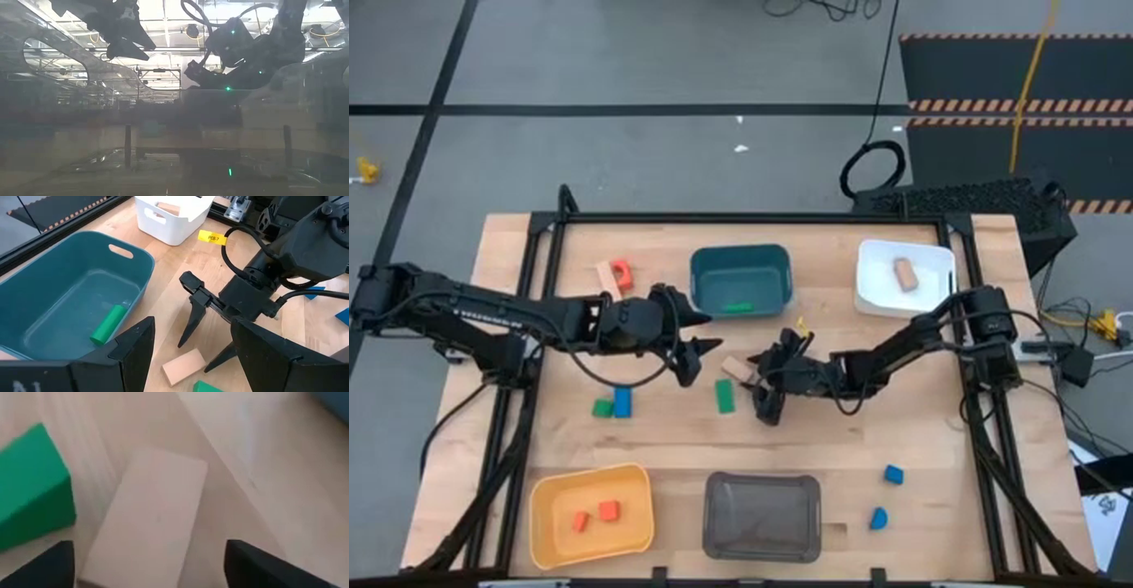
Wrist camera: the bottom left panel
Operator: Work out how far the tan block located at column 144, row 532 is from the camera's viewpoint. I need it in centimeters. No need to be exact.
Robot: Around 11 cm.
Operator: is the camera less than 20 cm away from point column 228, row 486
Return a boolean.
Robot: True
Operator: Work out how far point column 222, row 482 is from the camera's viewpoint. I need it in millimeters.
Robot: Around 148 mm.
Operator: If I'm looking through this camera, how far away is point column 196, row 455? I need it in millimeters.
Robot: Around 155 mm.
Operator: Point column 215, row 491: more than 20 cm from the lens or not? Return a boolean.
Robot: False
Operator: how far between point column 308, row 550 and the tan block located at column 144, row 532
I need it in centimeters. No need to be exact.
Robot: Around 6 cm.
